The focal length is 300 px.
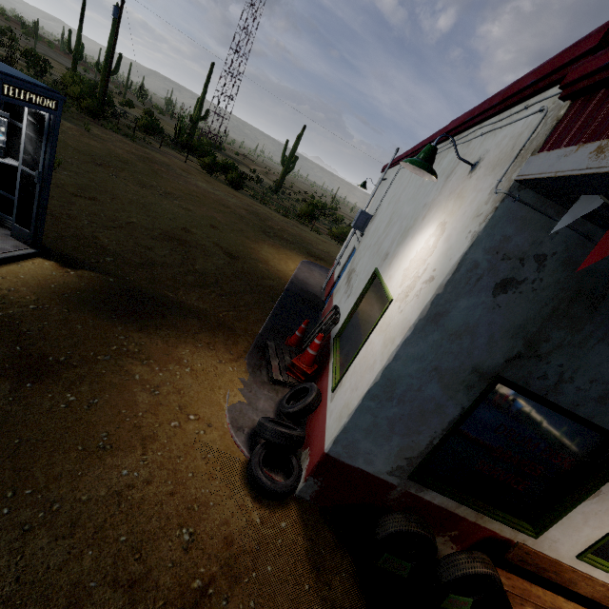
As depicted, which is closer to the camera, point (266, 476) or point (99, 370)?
point (266, 476)

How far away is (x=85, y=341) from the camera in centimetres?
434

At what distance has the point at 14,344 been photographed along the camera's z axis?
3.77 m

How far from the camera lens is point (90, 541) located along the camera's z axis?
8.27 feet

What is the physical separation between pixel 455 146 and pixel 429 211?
92cm

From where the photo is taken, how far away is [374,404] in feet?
10.6

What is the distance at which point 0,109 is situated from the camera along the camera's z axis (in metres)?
4.70

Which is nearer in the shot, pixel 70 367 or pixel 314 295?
pixel 70 367

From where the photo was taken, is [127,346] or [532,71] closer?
[532,71]

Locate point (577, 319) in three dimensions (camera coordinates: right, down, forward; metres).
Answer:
(2.42, 0.13, 2.70)

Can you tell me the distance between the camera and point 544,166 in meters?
2.09

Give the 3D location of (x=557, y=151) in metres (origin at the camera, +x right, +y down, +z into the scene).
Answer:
(1.68, -1.02, 2.03)

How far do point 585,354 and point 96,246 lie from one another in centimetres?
833

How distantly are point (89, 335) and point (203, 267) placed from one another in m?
4.21

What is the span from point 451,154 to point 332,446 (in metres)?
4.23

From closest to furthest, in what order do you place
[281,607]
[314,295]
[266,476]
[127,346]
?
[281,607]
[266,476]
[127,346]
[314,295]

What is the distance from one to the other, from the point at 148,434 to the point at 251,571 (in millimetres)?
1793

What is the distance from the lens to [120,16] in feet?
72.9

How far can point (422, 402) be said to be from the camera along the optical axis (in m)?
3.15

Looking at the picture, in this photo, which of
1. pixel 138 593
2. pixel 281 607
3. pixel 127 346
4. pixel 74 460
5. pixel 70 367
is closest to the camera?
pixel 138 593

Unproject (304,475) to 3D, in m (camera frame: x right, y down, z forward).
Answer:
(0.01, 2.11, 3.76)

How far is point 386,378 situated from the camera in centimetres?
310

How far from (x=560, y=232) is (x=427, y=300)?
1144 millimetres
